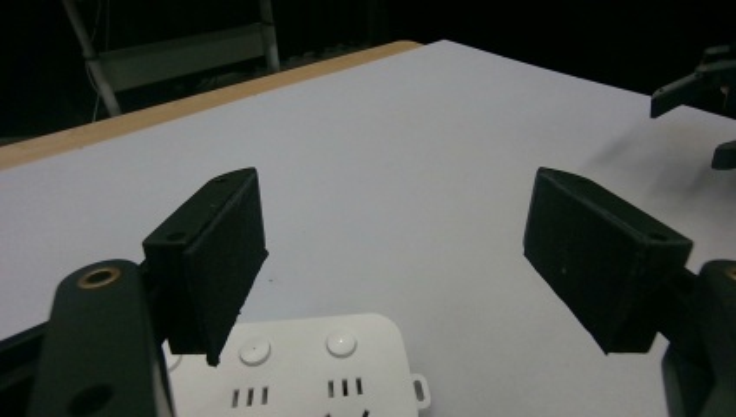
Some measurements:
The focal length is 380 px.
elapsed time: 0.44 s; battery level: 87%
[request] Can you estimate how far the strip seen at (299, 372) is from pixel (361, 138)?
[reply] The actual distance between pixel (361, 138) and the strip seen at (299, 372) is close to 29.2 cm.
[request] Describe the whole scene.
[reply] A dark two-fingered gripper is held open over a pale tabletop, with a white power strip partly in view below it. Part of another dark gripper or similar device shows at the right edge. The background beyond the table is dark, with a metal frame at the upper left.
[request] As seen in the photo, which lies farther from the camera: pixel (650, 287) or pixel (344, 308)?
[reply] Of pixel (650, 287) and pixel (344, 308), the camera is farther from pixel (344, 308).
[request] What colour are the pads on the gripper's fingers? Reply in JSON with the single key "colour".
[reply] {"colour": "black"}
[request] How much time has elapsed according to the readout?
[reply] The elapsed time is 0.44 s.
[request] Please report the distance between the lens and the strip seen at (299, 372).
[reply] The strip seen at (299, 372) is at a depth of 17.6 cm.
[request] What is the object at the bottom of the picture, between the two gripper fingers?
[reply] A power strip
